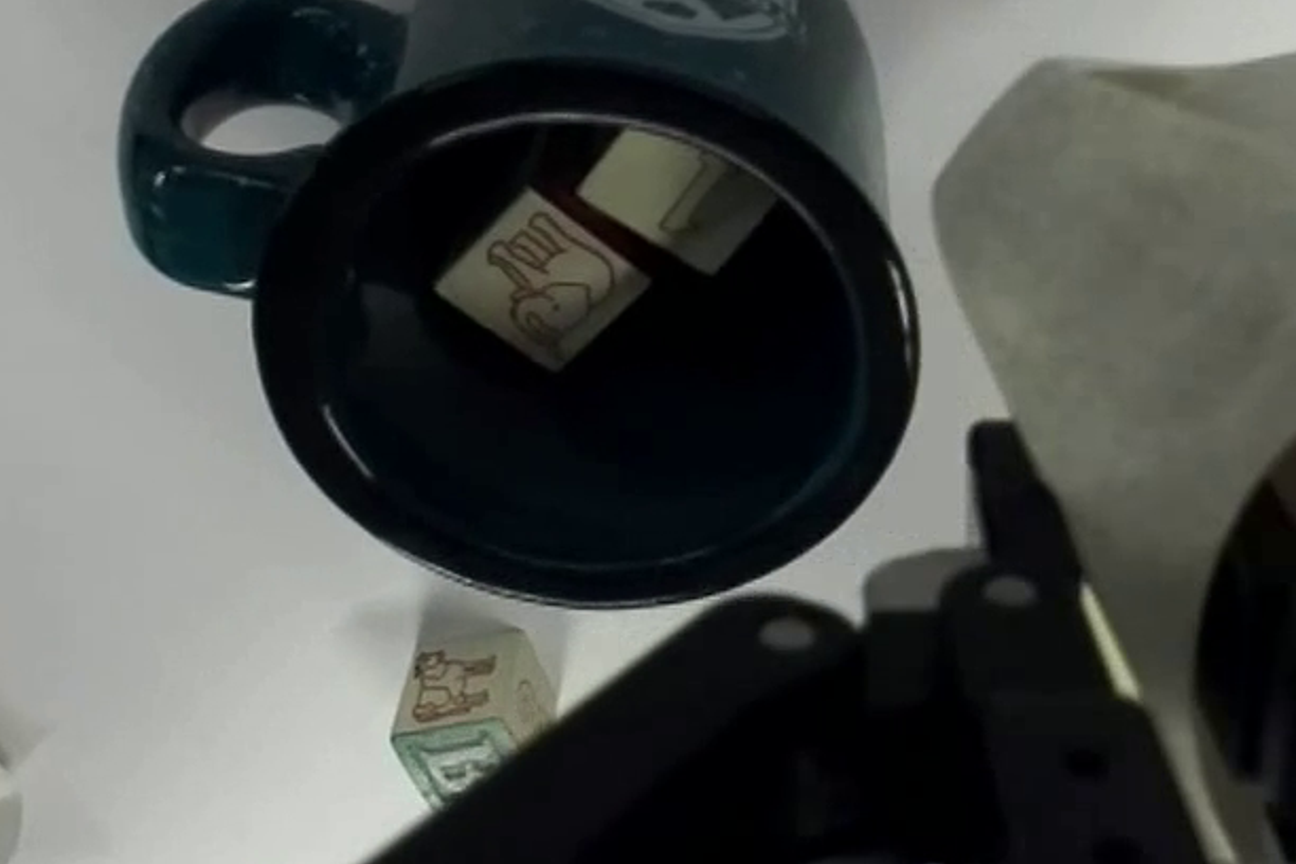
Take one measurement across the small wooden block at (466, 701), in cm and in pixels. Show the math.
True size ≈ 4.1 cm
Opposite edges: (396, 750), (535, 653)
Size in pixels = sqrt((535 - 396)^2 + (750 - 653)^2) = 169 px
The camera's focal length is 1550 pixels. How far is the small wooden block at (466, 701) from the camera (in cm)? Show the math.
Distance from the camera = focal length * true size / size in pixels = 1550 * 4.1 / 169 = 37.6 cm
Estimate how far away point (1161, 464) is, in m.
0.146
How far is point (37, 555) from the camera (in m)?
0.392
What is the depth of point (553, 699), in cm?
41.9
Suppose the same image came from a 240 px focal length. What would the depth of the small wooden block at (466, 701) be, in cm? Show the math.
Distance from the camera = focal length * true size / size in pixels = 240 * 4.1 / 169 = 5.8 cm
